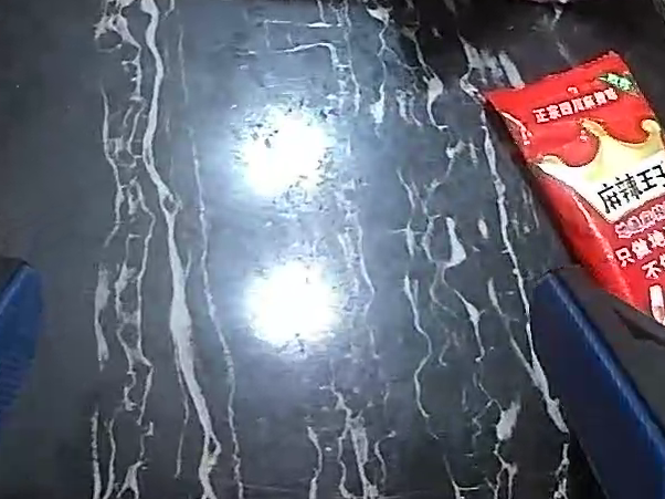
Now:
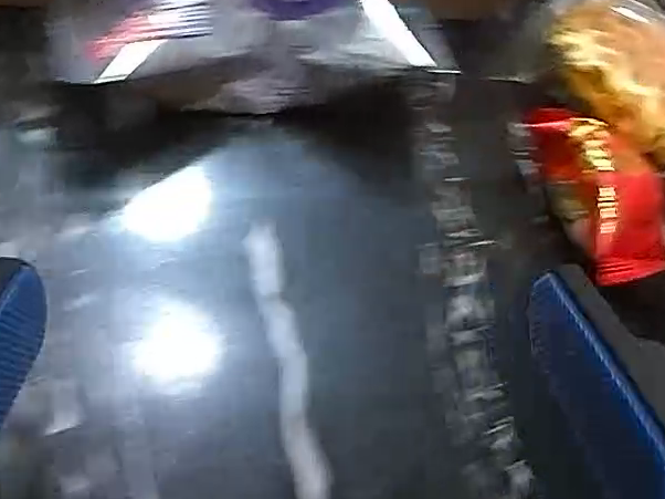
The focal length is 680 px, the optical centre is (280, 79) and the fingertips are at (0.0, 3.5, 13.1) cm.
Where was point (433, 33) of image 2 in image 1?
out of view
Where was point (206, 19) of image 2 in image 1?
out of view
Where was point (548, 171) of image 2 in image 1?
out of view
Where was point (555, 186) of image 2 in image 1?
out of view
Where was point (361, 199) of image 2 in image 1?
[644, 75]
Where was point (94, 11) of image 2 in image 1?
out of view
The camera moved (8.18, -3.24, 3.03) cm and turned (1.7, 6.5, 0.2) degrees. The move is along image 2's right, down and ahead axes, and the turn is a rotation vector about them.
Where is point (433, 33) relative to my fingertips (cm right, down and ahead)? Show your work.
In image 1: out of view, so can't triangulate
Estimated depth ≈ 21.3 cm
Right of the camera = (x - centre x) * depth / focal length = (433 - 280) * 21.3 / 680 = 4.8 cm
Down from the camera = (y - centre y) * depth / focal length = (33 - 79) * 21.3 / 680 = -1.4 cm
Offset = (right, down, depth) - fingertips = (4.8, -1.4, 21.3) - (0.0, 3.5, 13.1) = (4.8, -4.9, 8.2) cm
Between the fingers? no
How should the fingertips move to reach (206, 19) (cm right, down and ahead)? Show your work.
In image 1: out of view, so can't triangulate
Estimated depth ≈ 19.2 cm
Right of the camera = (x - centre x) * depth / focal length = (206 - 280) * 19.2 / 680 = -2.1 cm
Down from the camera = (y - centre y) * depth / focal length = (19 - 79) * 19.2 / 680 = -1.7 cm
Offset = (right, down, depth) - fingertips = (-2.1, -1.7, 19.2) - (0.0, 3.5, 13.1) = (-2.1, -5.2, 6.1) cm
Between the fingers? no
